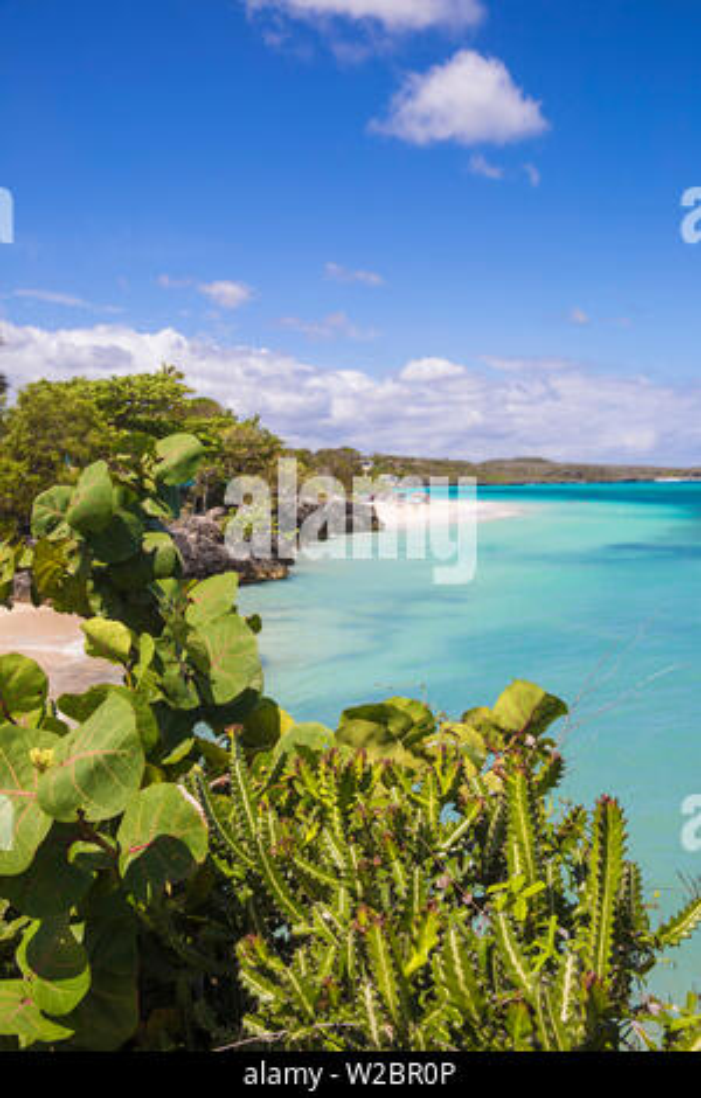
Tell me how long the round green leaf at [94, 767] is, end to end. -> about 6.7 inches
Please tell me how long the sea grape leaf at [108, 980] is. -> about 8.2 inches
